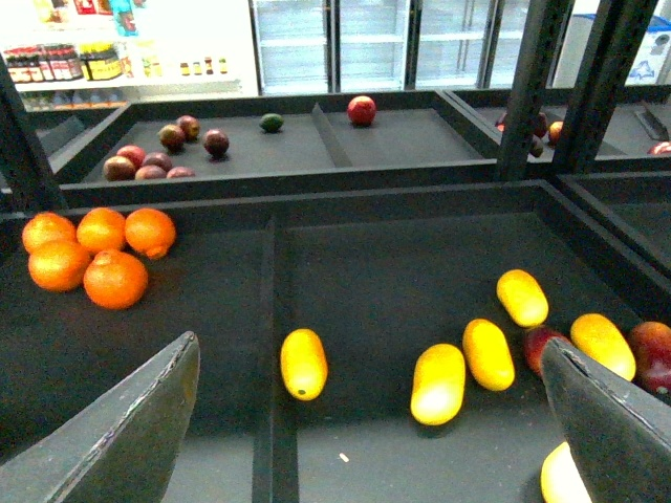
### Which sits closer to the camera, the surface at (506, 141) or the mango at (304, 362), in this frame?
the mango at (304, 362)

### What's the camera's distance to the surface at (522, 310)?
25.3 inches

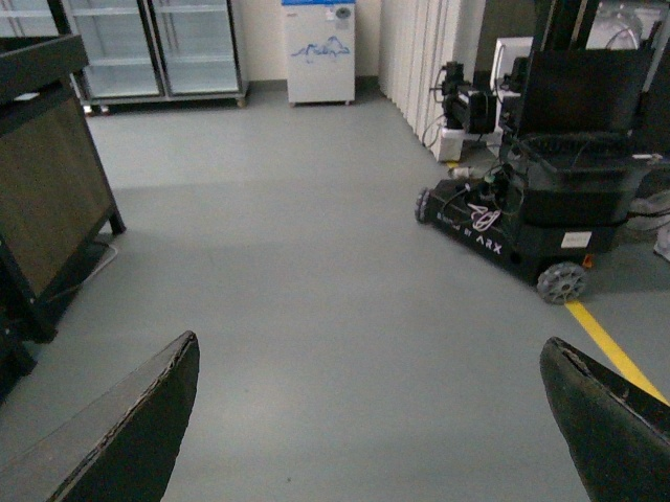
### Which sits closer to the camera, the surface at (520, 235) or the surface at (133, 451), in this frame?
the surface at (133, 451)

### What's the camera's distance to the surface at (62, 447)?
2.5 inches

